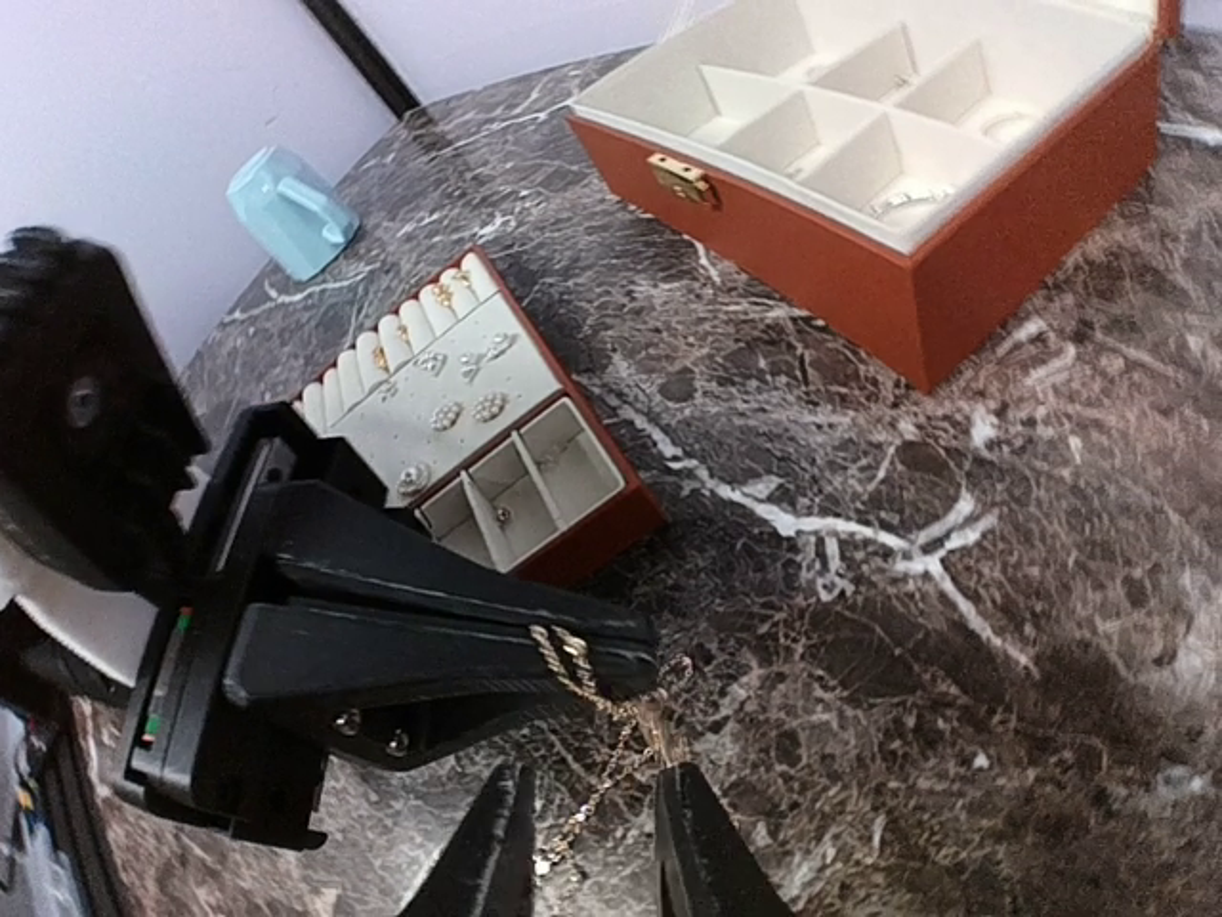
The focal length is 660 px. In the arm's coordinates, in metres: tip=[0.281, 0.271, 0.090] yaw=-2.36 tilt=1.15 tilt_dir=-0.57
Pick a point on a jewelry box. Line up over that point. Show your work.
Jewelry box: pixel (898, 161)
Going straight down, the gripper lands at: (738, 826)
Gap right in the picture ≈ 0.114 m
Gap up in the picture ≈ 0.231 m
Picture right, in the arm's axes = (cos(yaw), sin(yaw)) = (cos(-2.36), sin(-2.36)) = (-0.710, -0.704)
Picture up, in the arm's axes = (-sin(yaw), cos(yaw)) = (0.704, -0.710)
Move = gap right · picture right + gap up · picture up = 0.114 · (-0.710, -0.704) + 0.231 · (0.704, -0.710) = (0.082, -0.244) m
Target = tip + move = (0.281, 0.271) + (0.082, -0.244) = (0.363, 0.027) m
Distance to move = √(0.082² + (-0.244)²) = 0.257 m
Lined up to begin with (within 0.02 m)? 0.257 ≥ 0.02, so no
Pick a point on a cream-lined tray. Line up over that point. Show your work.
Cream-lined tray: pixel (875, 113)
Going straight down, the gripper lands at: (738, 826)
Gap right in the picture ≈ 0.109 m
Gap up in the picture ≈ 0.234 m
Picture right, in the arm's axes = (cos(yaw), sin(yaw)) = (cos(-2.36), sin(-2.36)) = (-0.710, -0.704)
Picture up, in the arm's axes = (-sin(yaw), cos(yaw)) = (0.704, -0.710)
Move = gap right · picture right + gap up · picture up = 0.109 · (-0.710, -0.704) + 0.234 · (0.704, -0.710) = (0.087, -0.243) m
Target = tip + move = (0.281, 0.271) + (0.087, -0.243) = (0.368, 0.028) m
Distance to move = √(0.087² + (-0.243)²) = 0.258 m
Lined up to begin with (within 0.02 m)? 0.258 ≥ 0.02, so no
